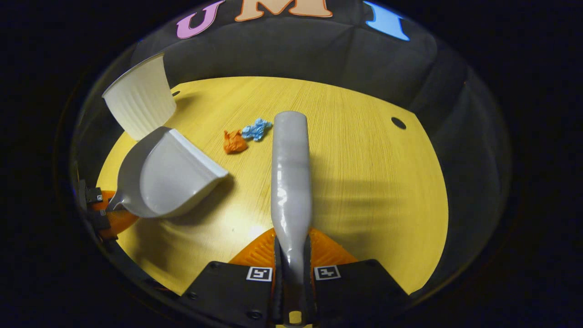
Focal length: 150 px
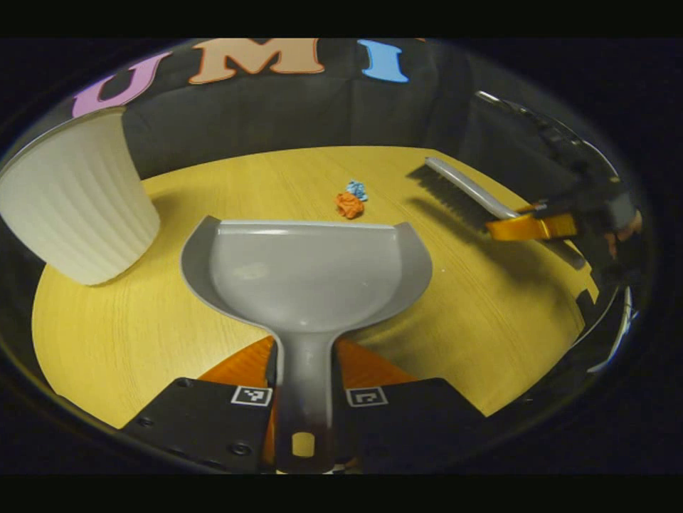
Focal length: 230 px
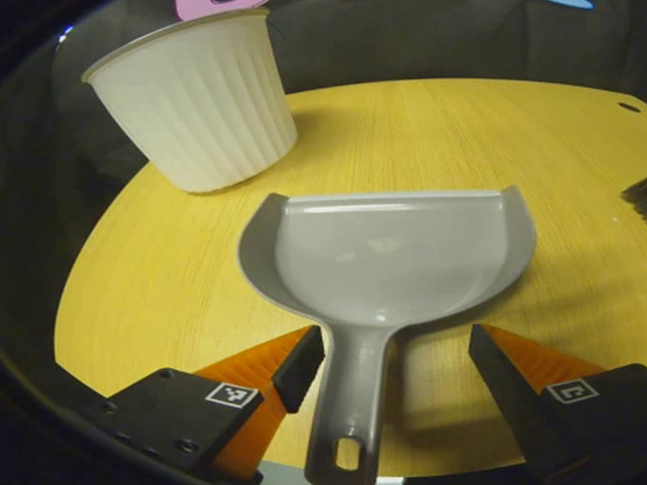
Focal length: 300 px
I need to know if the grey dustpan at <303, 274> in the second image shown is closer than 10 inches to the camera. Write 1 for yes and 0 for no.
1
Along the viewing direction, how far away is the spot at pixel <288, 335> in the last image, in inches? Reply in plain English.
The estimated depth of the spot at pixel <288, 335> in the last image from the camera is 5.2 inches.
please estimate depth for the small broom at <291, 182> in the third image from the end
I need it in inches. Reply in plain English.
The z-distance from the camera to the small broom at <291, 182> in the third image from the end is 4.9 inches.
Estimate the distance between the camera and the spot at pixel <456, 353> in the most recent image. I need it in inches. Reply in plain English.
The scene depth at the spot at pixel <456, 353> in the most recent image is 5.5 inches.
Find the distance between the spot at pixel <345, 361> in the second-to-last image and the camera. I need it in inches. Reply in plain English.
The scene depth at the spot at pixel <345, 361> in the second-to-last image is 4.1 inches.
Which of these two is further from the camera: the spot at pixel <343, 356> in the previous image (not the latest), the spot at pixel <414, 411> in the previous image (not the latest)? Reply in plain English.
Seen from the camera, of the spot at pixel <343, 356> in the previous image (not the latest) and the spot at pixel <414, 411> in the previous image (not the latest) the further one is the spot at pixel <343, 356> in the previous image (not the latest).
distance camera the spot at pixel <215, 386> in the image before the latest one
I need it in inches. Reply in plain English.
The distance from the camera to the spot at pixel <215, 386> in the image before the latest one is 2.5 inches.
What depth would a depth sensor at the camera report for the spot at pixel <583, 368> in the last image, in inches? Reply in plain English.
Along the camera's viewing axis, the spot at pixel <583, 368> in the last image is 2.5 inches out.
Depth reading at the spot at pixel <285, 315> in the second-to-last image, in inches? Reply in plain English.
Looking through the camera, the spot at pixel <285, 315> in the second-to-last image is about 6.0 inches away.
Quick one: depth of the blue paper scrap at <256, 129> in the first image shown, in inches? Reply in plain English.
From the lens, the blue paper scrap at <256, 129> in the first image shown is about 10.3 inches away.
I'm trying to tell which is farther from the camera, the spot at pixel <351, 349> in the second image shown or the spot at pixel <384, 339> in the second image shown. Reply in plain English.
From the camera's viewpoint, the farther of the spot at pixel <351, 349> in the second image shown and the spot at pixel <384, 339> in the second image shown is the spot at pixel <384, 339> in the second image shown.
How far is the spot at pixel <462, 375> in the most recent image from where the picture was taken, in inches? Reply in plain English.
The distance between the camera and the spot at pixel <462, 375> in the most recent image comes out to 5.1 inches.
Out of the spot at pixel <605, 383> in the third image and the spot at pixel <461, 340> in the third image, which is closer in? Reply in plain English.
From the camera's viewpoint, the closer of the spot at pixel <605, 383> in the third image and the spot at pixel <461, 340> in the third image is the spot at pixel <605, 383> in the third image.
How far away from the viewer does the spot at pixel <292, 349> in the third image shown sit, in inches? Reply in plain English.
The distance from the camera to the spot at pixel <292, 349> in the third image shown is 4.6 inches.
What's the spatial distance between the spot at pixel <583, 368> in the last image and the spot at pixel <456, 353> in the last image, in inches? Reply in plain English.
The straight-line distance between the spot at pixel <583, 368> in the last image and the spot at pixel <456, 353> in the last image is 3.2 inches.
